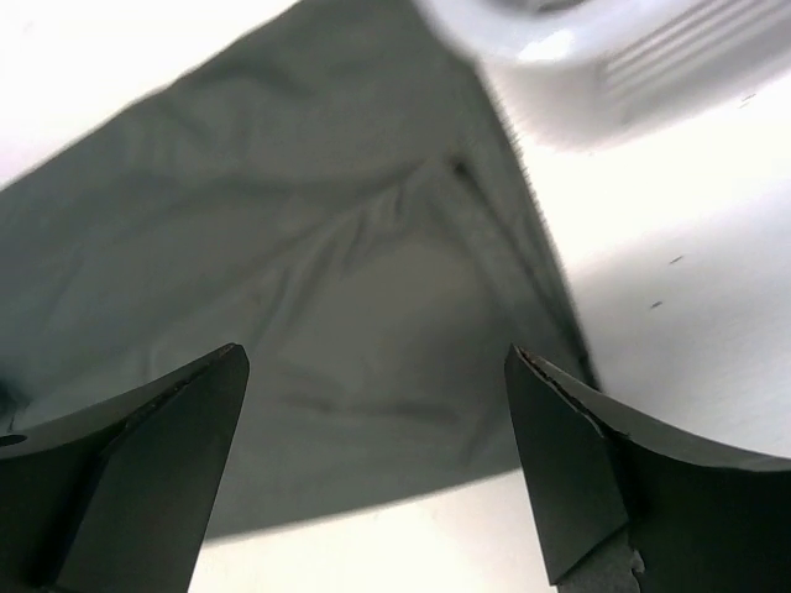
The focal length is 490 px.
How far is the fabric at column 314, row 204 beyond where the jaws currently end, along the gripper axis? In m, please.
0.134 m
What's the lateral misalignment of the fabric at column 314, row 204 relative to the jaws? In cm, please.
left by 4.0 cm
